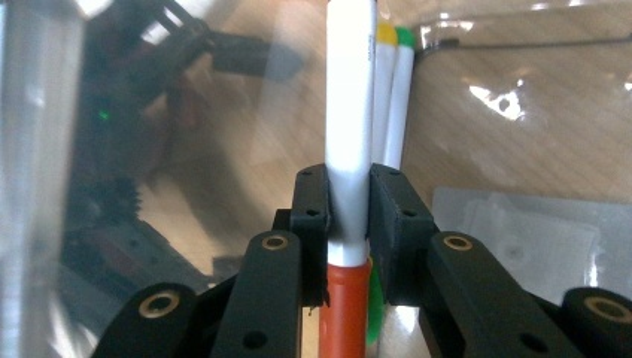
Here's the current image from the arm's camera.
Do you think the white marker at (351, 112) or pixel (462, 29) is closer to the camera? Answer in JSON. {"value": "white marker at (351, 112)"}
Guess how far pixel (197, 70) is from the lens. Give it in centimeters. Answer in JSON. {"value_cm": 19.5}
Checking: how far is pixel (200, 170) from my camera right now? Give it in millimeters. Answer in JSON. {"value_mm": 197}
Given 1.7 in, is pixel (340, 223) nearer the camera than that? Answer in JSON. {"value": false}
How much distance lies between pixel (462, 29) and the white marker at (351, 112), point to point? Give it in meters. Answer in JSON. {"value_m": 0.081}
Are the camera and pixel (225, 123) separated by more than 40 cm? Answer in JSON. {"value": false}
